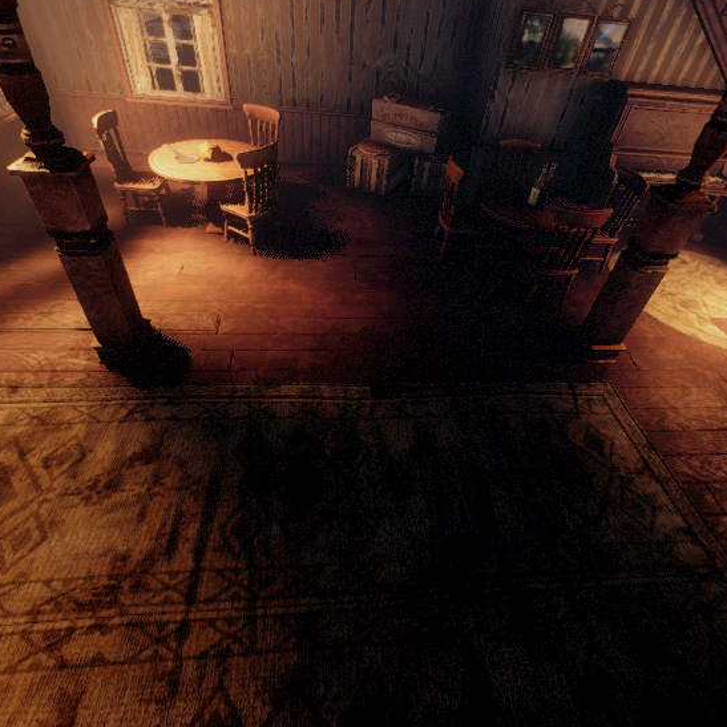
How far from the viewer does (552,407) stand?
12.1 ft

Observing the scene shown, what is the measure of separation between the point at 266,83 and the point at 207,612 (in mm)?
7192

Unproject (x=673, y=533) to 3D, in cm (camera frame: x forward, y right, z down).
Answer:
(294, 215, 117)

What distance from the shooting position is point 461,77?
22.0 ft

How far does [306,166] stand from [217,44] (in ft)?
6.88

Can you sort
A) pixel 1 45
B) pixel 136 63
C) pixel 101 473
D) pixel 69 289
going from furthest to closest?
pixel 136 63
pixel 69 289
pixel 101 473
pixel 1 45

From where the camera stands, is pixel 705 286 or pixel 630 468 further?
pixel 705 286

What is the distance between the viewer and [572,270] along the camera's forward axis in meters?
4.45

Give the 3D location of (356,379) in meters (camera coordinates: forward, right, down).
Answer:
(3.82, -0.05, 0.13)

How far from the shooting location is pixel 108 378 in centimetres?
363

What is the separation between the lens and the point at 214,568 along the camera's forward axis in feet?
8.53

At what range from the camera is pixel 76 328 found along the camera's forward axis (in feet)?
13.1

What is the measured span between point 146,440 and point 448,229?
3.81 meters

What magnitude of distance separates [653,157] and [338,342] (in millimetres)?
5434

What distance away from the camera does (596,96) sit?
19.3 feet

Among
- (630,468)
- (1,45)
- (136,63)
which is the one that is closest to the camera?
(1,45)

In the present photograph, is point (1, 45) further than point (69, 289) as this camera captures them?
No

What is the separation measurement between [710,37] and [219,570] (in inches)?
328

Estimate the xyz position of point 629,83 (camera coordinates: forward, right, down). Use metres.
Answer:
(5.61, 3.68, -3.89)

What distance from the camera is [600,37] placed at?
17.5ft

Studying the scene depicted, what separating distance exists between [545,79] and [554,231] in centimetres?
317

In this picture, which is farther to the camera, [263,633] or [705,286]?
[705,286]

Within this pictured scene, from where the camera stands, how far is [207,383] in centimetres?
364
